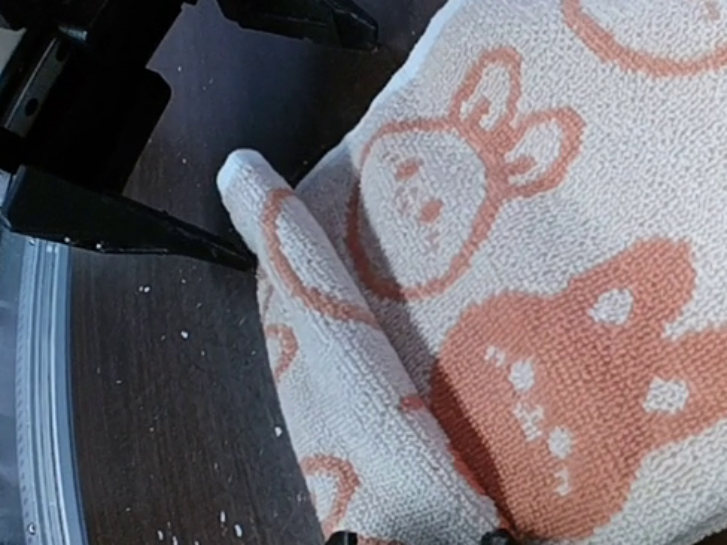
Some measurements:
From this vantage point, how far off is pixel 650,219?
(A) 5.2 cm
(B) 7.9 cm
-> (B) 7.9 cm
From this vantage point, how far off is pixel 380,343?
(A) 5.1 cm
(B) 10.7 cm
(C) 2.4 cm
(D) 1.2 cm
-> (B) 10.7 cm
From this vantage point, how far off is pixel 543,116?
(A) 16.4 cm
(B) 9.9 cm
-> (B) 9.9 cm
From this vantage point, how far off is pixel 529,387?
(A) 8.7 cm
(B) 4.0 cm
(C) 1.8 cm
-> (A) 8.7 cm
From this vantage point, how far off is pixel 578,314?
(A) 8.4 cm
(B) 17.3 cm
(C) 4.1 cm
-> (A) 8.4 cm
